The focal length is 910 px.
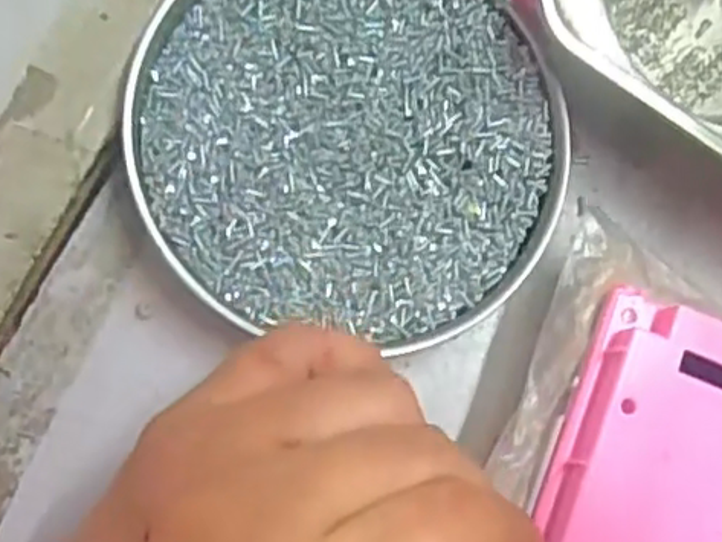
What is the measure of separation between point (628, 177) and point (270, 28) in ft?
0.439

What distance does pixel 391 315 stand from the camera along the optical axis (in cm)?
29.0

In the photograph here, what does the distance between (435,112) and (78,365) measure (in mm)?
141

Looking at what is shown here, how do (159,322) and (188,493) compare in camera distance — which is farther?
(159,322)

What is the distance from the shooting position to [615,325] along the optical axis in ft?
0.894

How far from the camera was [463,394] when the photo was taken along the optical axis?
0.306 metres

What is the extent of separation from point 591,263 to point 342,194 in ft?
0.268

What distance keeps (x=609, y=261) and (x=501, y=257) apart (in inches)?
1.38

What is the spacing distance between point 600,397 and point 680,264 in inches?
3.42

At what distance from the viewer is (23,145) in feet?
0.938

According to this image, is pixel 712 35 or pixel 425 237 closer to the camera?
pixel 425 237

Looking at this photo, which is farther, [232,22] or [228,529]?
[232,22]

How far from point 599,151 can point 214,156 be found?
0.443ft

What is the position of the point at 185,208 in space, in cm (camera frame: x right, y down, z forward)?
(-5.2, -1.8, 27.8)

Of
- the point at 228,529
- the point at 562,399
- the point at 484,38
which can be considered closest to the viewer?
the point at 228,529

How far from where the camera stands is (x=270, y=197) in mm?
288

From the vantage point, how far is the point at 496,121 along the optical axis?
0.300 metres

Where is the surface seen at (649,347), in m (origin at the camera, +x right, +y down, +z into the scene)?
(0.084, 0.022, 0.260)

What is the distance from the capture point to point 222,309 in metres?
0.276

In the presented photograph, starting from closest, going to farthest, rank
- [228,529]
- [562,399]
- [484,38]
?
1. [228,529]
2. [562,399]
3. [484,38]

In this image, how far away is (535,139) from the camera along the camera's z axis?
0.981ft

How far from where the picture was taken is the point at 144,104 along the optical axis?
0.932 feet

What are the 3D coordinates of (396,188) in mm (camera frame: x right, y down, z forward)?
(12, -26, 299)
